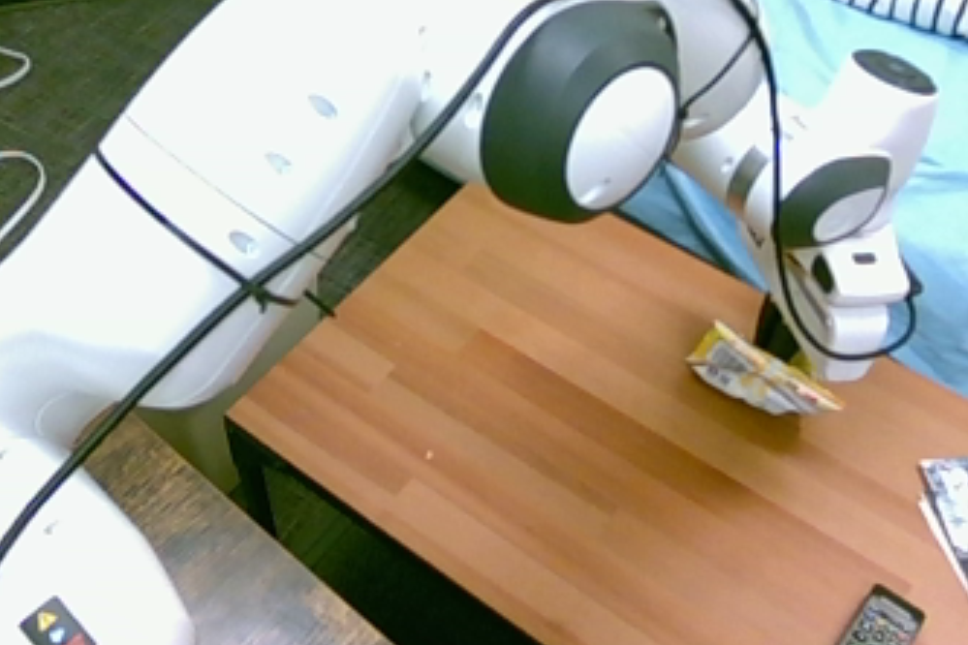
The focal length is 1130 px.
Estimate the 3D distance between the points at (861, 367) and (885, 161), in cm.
19.1
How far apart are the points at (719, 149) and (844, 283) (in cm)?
15.5
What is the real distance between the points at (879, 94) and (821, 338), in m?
0.22
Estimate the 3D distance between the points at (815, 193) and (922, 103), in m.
0.12
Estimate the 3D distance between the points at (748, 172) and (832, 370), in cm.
20.6
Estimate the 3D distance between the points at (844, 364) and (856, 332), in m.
0.03
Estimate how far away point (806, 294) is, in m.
0.96
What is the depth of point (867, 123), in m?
0.82
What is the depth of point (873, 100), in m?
0.82
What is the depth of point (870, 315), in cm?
90.1
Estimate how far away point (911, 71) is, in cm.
84.0
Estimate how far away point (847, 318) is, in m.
0.90
